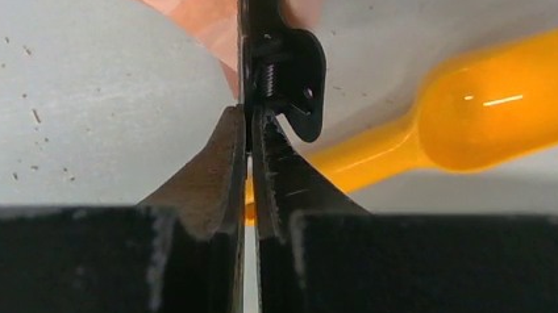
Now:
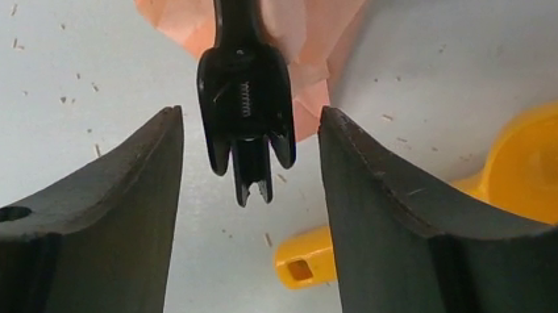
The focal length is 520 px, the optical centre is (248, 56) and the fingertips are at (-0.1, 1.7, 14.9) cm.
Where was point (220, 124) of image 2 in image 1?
[253, 102]
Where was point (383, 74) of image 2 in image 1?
[322, 28]
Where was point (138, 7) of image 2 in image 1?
out of view
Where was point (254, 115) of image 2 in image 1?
[276, 94]
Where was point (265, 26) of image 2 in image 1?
[292, 12]
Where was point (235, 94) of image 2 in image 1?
[264, 75]
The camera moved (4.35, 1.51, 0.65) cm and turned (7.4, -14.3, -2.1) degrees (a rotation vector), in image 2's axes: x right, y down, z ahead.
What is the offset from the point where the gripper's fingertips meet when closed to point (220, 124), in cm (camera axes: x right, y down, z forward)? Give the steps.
In image 1: (253, 102)
Lens distortion: small
Corrected for the turn = (253, 102) rotated by (-7.4, 14.3, 2.1) degrees = (384, 177)
Parallax in x = 384 − 220 = 164 px
Pixels from centre = 384 − 248 = 136 px
Depth = (focal length × move right − pixels from centre × move ahead) ÷ parallax = (520 × 4.35 − 136 × 0.65) ÷ 164 = (2262 − 88.4) ÷ 164 = 2173.6 ÷ 164 = 13.3 cm
Right of the camera = (x − centre x) × depth ÷ focal length = (220 − 248) × 13.3 ÷ 520 = -0.7 cm
Down from the camera = (y − centre y) × depth ÷ focal length = (124 − 56) × 13.3 ÷ 520 = 1.7 cm
From the fingertips = (right, down, depth) − fingertips = (-0.7, 1.7, 13.3) − (-0.1, 1.7, 14.9) = (-0.6, 0.0, -1.6) cm
Between the fingers? maybe
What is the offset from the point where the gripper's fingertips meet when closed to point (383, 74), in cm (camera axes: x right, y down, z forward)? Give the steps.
In image 1: (322, 28)
Lens distortion: small
Corrected for the turn = (322, 28) rotated by (-7.4, 14.3, 2.1) degrees = (463, 101)
Parallax in x = 463 − 383 = 80 px
Pixels from centre = 463 − 248 = 215 px
Depth = (focal length × move right − pixels from centre × move ahead) ÷ parallax = (520 × 4.35 − 215 × 0.65) ÷ 80 = (2262 − 139.75) ÷ 80 = 2122.25 ÷ 80 = 26.5 cm
Right of the camera = (x − centre x) × depth ÷ focal length = (383 − 248) × 26.5 ÷ 520 = 6.9 cm
Down from the camera = (y − centre y) × depth ÷ focal length = (74 − 56) × 26.5 ÷ 520 = 0.9 cm
From the fingertips = (right, down, depth) − fingertips = (6.9, 0.9, 26.5) − (-0.1, 1.7, 14.9) = (7.0, -0.8, 11.6) cm
Between the fingers? no
